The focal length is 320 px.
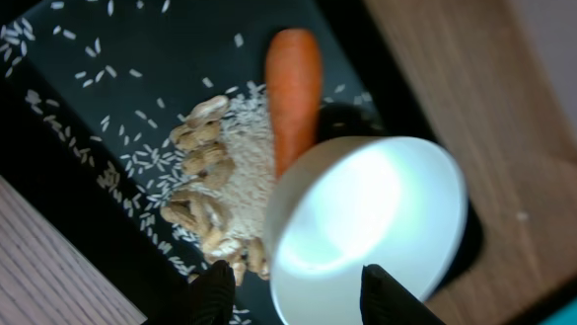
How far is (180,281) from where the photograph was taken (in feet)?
0.701

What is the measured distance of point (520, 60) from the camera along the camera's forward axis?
8.29 inches

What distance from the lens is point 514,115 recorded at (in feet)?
0.718

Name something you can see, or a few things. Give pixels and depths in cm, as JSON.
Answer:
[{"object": "carrot", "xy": [293, 98], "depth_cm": 18.0}]

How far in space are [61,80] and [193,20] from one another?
0.079 metres

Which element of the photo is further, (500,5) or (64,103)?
(500,5)

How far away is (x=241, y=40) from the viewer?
0.605ft

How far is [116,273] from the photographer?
0.207m

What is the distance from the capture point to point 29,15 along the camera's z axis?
0.168m

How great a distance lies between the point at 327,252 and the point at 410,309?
0.133m

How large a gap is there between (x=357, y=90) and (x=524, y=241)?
0.183 metres

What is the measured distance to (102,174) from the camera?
0.192 meters

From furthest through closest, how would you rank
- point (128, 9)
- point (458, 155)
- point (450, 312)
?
1. point (450, 312)
2. point (458, 155)
3. point (128, 9)

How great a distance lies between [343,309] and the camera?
19.2 centimetres

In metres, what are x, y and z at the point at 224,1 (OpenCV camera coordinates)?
(-0.036, -0.089, 0.179)

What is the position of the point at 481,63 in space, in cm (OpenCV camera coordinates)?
(12.9, -6.6, 20.8)

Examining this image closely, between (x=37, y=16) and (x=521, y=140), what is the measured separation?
0.309 m

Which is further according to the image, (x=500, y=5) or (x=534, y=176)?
(x=534, y=176)
